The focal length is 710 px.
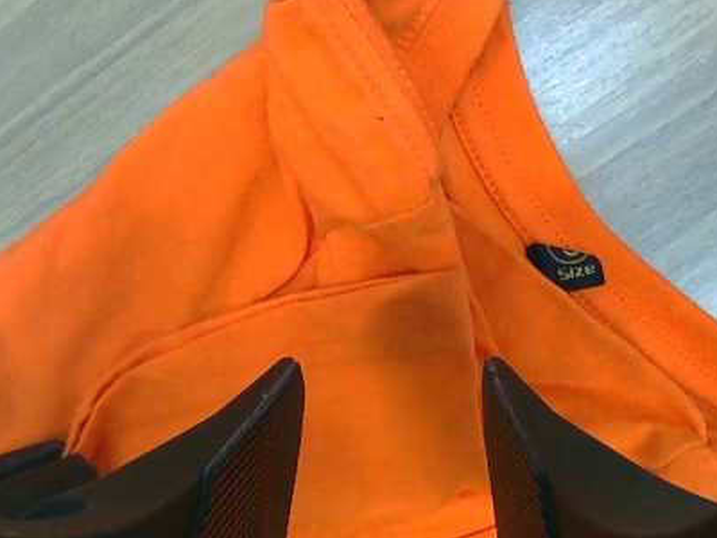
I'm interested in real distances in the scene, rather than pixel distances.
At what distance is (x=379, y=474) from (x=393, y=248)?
70 mm

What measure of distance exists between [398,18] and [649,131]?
78 mm

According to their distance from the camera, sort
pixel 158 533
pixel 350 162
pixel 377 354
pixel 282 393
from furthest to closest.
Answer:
pixel 377 354
pixel 350 162
pixel 282 393
pixel 158 533

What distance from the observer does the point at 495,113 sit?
0.196 metres

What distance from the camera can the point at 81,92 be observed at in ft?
0.725

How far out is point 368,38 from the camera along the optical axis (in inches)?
6.09

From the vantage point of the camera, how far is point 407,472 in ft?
0.645

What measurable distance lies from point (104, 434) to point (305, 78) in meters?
0.125

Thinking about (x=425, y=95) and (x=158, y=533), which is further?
(x=425, y=95)

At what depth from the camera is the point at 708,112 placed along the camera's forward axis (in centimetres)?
18.9

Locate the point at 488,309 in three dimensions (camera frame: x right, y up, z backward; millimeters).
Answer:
(36, -11, -193)

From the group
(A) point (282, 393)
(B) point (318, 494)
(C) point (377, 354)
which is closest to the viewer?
(A) point (282, 393)

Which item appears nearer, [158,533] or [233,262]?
[158,533]

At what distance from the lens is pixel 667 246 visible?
196 millimetres

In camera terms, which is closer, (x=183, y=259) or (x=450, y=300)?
(x=450, y=300)

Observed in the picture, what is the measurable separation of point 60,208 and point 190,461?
0.145m

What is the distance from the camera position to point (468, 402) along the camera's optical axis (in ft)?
0.605

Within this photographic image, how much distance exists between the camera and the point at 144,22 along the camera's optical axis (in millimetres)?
215

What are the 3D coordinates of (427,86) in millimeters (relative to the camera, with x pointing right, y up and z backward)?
(18, 47, -181)

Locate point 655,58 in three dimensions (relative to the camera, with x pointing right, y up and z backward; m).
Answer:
(0.083, 0.059, -0.190)

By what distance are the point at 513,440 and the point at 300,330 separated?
0.102 m

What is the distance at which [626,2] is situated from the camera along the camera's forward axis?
0.190 m

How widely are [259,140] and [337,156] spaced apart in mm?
32
